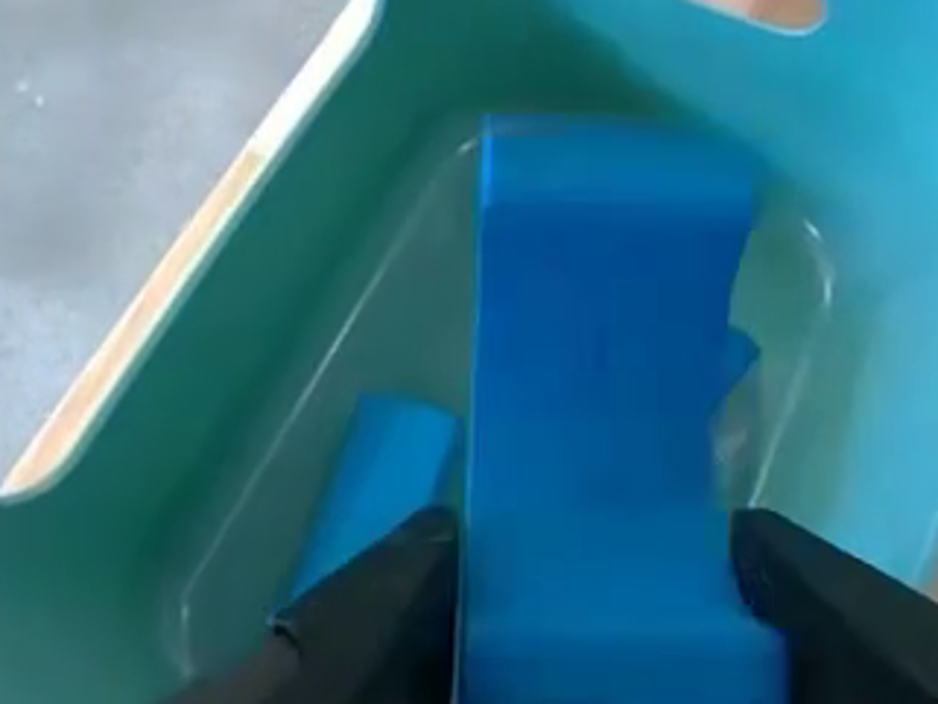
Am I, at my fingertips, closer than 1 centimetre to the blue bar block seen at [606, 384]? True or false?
False.
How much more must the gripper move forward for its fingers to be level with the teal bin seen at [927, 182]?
About 4.3 inches.
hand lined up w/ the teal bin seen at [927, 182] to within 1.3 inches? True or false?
False.
